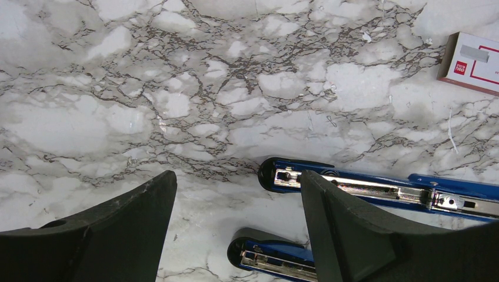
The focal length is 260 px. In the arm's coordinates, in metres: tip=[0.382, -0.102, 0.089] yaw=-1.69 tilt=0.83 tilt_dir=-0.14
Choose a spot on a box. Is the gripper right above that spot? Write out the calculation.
Box: pixel (468, 70)
Going straight down, the gripper lands at: (240, 161)
Gap right in the picture ≈ 0.192 m
Gap up in the picture ≈ 0.079 m
Picture right, in the arm's axes = (cos(yaw), sin(yaw)) = (cos(-1.69), sin(-1.69)) = (-0.119, -0.993)
Picture up, in the arm's axes = (-sin(yaw), cos(yaw)) = (0.993, -0.119)
Move = gap right · picture right + gap up · picture up = 0.192 · (-0.119, -0.993) + 0.079 · (0.993, -0.119) = (0.056, -0.200) m
Goal = tip + move = (0.382, -0.102) + (0.056, -0.200) = (0.438, -0.302) m
Distance to move = √(0.056² + (-0.200)²) = 0.208 m
Lined up (within 0.02 m)? 0.208 ≥ 0.02, so no
